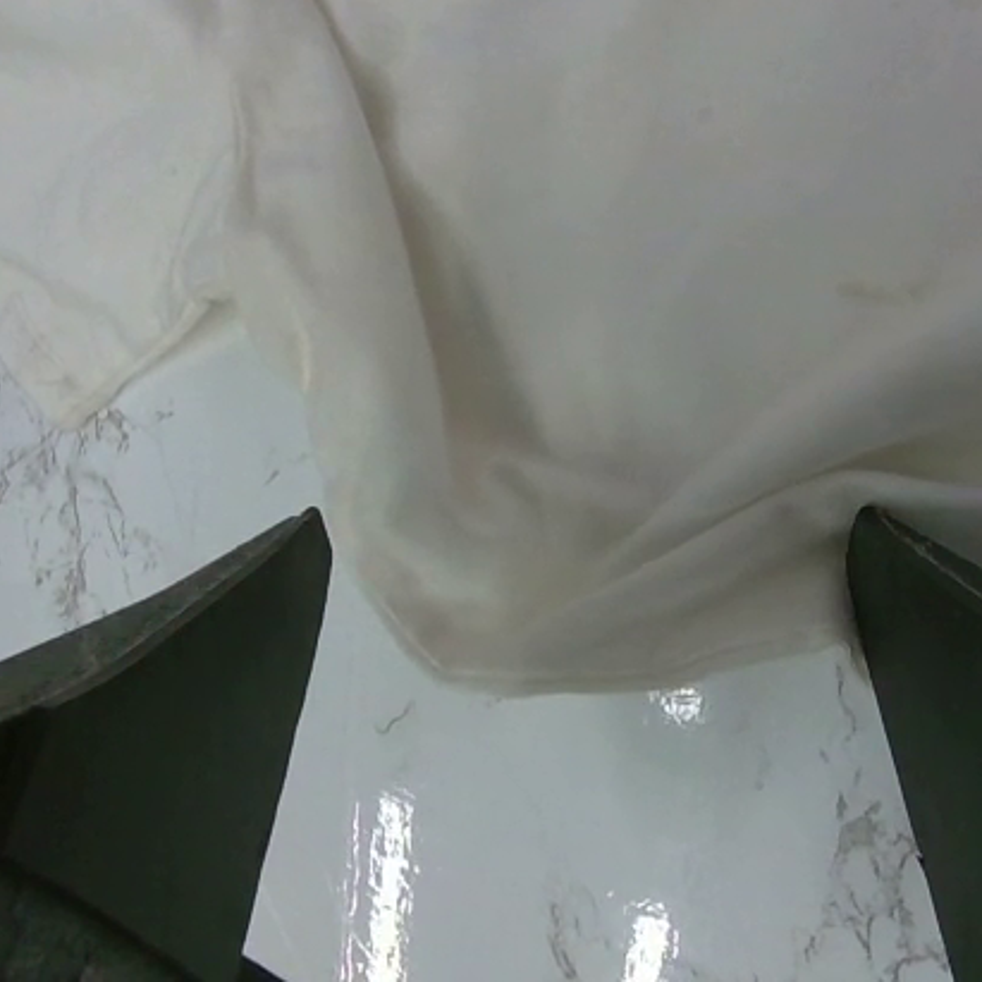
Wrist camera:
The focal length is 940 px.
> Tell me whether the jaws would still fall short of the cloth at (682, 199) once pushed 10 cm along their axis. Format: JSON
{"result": false}
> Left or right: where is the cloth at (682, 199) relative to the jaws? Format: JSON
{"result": "right"}
